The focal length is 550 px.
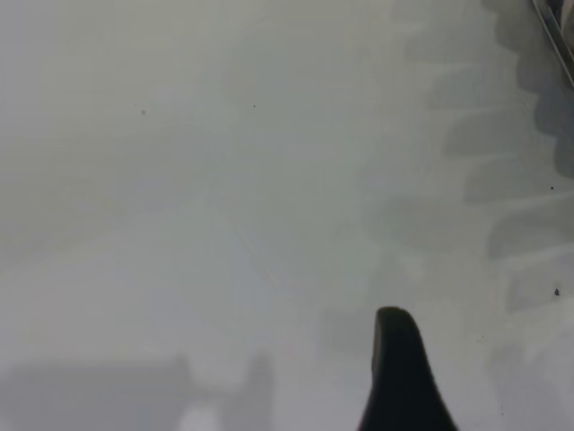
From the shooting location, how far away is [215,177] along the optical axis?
33.5 cm

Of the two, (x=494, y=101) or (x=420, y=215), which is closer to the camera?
(x=420, y=215)

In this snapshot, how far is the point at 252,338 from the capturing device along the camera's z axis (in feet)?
1.026

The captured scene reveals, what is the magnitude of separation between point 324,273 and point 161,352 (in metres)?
0.106

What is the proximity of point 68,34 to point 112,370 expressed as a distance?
200 mm

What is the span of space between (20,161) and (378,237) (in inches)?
8.49

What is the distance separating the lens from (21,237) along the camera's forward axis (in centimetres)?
29.3

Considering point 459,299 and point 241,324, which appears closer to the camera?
point 241,324

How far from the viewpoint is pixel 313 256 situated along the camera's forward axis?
338 mm

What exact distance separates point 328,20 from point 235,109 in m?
0.103

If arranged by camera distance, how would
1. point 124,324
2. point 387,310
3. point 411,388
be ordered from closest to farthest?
point 411,388
point 124,324
point 387,310

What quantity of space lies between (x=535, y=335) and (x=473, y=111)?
0.537ft

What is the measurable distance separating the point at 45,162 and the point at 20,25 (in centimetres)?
8.8

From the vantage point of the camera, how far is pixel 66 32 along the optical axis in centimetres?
33.4

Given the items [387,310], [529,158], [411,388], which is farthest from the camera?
[529,158]

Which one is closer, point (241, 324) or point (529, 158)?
point (241, 324)

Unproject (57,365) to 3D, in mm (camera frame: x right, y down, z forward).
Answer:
(-119, 72, 281)

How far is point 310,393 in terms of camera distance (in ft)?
1.028

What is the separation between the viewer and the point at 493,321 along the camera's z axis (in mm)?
362

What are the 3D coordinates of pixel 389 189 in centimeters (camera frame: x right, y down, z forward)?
(6.5, -2.2, 36.8)

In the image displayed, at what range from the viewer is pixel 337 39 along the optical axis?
15.37 inches

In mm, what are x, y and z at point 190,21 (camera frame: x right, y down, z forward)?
(-67, -131, 361)

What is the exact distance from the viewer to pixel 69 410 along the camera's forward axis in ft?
0.907
